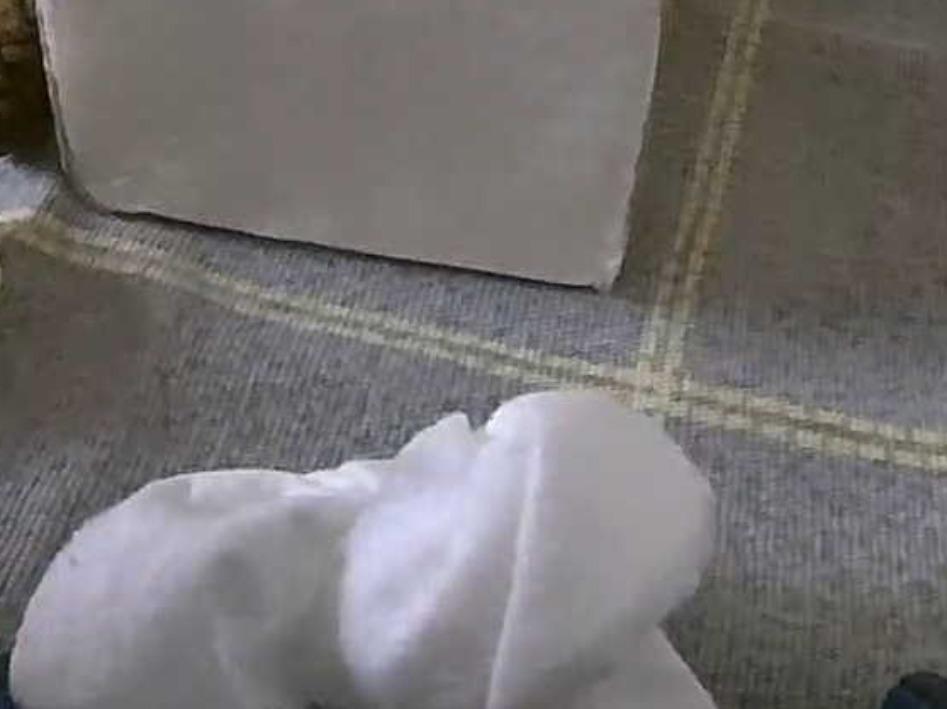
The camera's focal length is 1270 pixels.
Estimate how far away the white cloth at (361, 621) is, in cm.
12.8
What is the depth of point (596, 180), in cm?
18.6
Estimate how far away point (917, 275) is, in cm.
20.8
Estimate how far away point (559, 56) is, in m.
0.172
